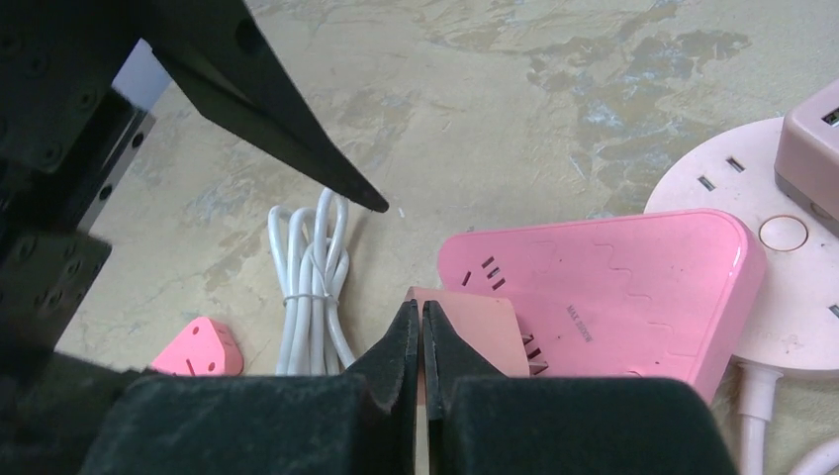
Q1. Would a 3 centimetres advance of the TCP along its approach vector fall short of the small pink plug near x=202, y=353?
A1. yep

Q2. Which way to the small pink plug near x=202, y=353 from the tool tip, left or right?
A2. The answer is left.

